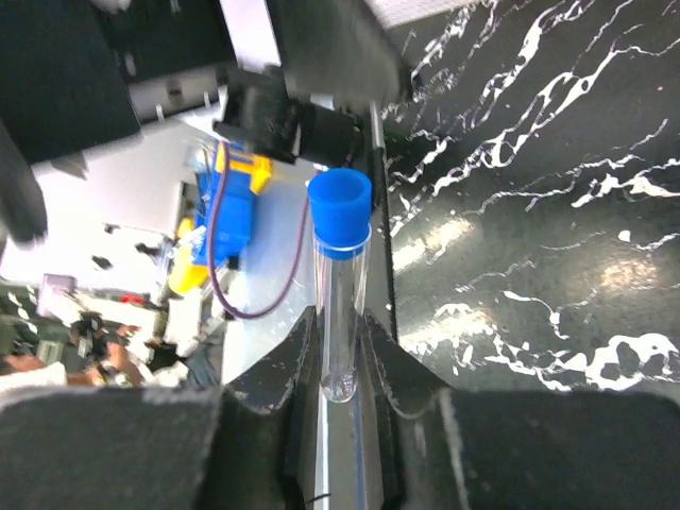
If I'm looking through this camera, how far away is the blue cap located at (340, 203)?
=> Its depth is about 0.079 m.
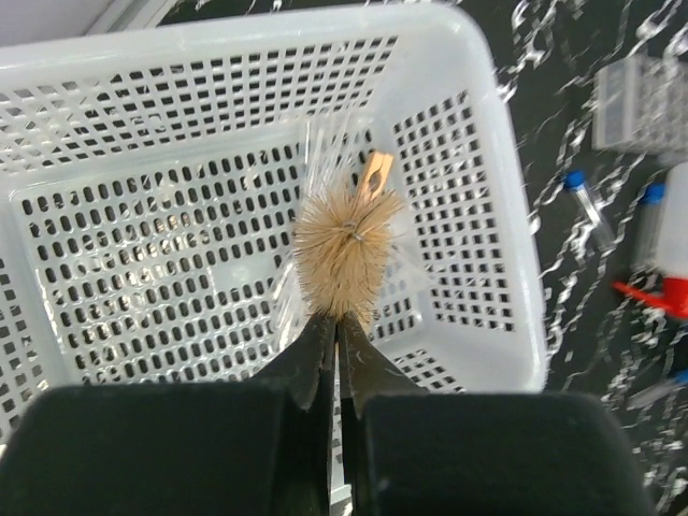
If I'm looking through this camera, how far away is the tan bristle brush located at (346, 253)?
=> Its depth is about 0.142 m.
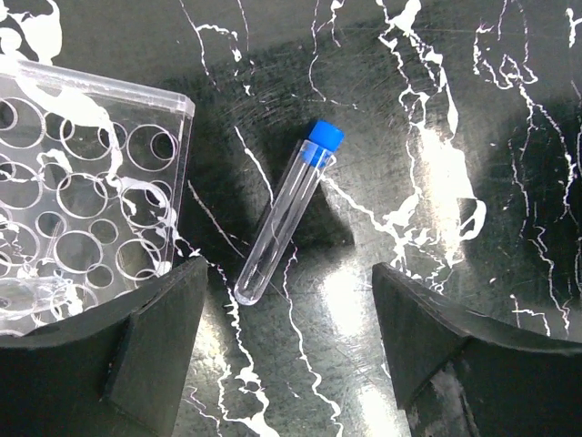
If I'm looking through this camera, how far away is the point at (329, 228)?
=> Its depth is about 0.164 m.
